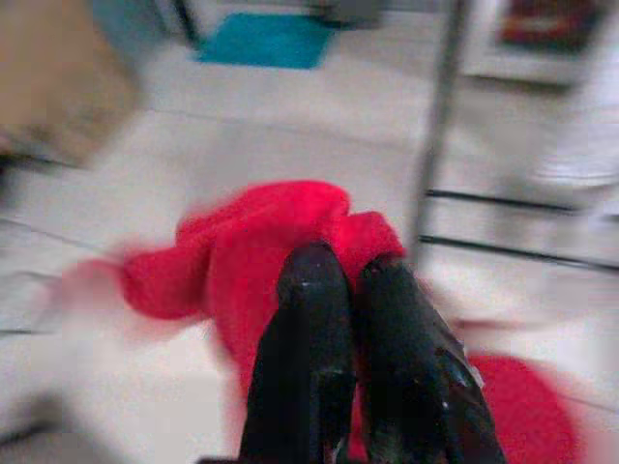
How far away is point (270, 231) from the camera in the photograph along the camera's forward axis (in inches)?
4.07

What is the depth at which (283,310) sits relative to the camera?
66 mm

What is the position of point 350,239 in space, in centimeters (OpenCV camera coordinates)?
(0.8, 0.1, 8.5)

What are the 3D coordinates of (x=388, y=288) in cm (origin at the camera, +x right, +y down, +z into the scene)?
(1.3, 1.0, 7.0)

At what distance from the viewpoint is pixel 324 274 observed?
0.071 meters

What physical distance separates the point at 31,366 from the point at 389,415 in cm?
108.9

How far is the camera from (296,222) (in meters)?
0.096

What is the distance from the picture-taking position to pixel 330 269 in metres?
0.073

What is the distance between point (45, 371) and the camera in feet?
2.884

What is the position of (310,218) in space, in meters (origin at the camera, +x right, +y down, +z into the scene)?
(-0.001, -0.003, 0.094)

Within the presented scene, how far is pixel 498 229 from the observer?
0.880 metres

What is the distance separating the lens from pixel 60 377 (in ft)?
2.852

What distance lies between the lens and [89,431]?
2.697 ft
